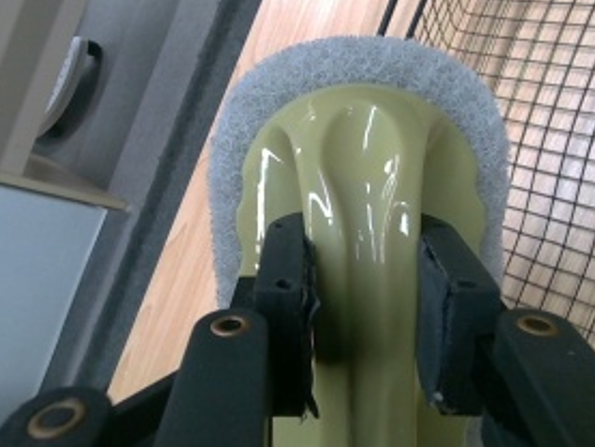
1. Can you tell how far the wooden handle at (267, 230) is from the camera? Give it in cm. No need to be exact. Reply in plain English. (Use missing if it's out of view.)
missing
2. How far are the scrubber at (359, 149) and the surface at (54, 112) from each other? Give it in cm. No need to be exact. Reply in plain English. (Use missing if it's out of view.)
The scrubber at (359, 149) and the surface at (54, 112) sit about 185 centimetres from each other.
